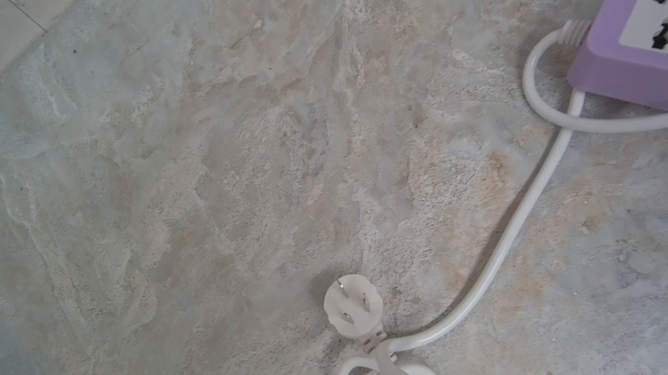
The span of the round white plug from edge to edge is 4.4cm.
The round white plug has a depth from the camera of 22.7cm.
